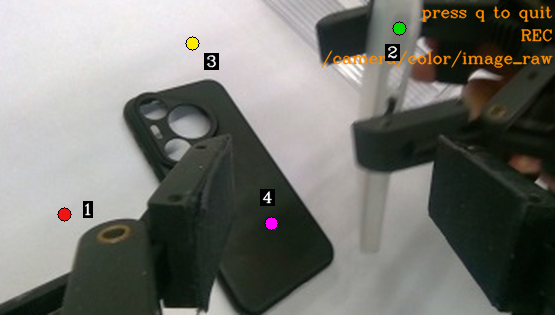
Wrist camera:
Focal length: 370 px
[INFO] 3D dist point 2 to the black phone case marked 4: 15.1 centimeters
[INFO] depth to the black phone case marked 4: 24.0 centimeters
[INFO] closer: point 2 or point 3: Point 2
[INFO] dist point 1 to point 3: 17.1 centimeters
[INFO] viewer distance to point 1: 21.4 centimeters
